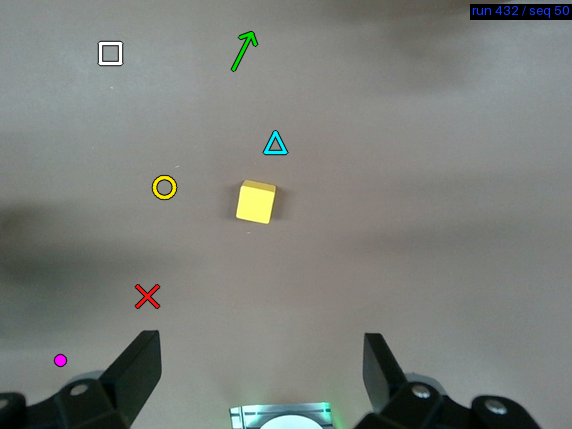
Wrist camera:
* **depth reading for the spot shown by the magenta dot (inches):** 25.1
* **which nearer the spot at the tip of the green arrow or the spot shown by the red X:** spot at the tip of the green arrow
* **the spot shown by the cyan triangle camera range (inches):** 20.6
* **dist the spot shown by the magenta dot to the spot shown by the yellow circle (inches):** 15.8
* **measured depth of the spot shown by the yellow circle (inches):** 21.4
